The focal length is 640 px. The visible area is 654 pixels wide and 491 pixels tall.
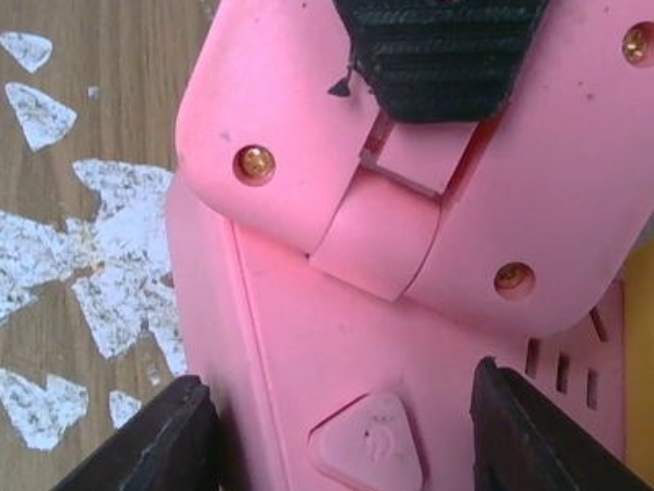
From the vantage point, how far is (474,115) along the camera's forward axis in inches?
2.94

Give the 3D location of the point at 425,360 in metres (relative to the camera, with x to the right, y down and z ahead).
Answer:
(0.015, 0.017, 0.099)

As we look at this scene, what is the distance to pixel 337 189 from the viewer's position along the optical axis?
85 mm

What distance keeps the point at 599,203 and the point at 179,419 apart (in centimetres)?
6.0

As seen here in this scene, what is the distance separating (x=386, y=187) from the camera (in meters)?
0.087

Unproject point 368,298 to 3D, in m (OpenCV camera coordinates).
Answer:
(0.006, 0.008, 0.098)

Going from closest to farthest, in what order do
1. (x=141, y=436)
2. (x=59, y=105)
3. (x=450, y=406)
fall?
(x=141, y=436) → (x=450, y=406) → (x=59, y=105)

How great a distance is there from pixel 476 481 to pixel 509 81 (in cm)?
5.7

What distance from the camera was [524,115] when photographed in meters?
0.080

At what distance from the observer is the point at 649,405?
4.20 inches

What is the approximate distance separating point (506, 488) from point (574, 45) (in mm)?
55

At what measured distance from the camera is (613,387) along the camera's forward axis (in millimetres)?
113

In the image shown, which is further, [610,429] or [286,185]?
[610,429]

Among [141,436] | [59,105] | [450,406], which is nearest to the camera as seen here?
[141,436]

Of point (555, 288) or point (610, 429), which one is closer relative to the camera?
point (555, 288)

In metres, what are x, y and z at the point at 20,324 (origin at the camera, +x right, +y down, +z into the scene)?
(-0.062, 0.016, 0.132)

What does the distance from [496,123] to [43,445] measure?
0.105 m

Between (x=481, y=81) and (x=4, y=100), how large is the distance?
0.114 m

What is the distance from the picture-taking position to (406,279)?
0.298ft

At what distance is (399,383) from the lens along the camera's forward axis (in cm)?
9.6

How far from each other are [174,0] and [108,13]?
16 mm

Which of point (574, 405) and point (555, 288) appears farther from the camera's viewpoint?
point (574, 405)

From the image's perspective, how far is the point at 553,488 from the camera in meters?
0.064
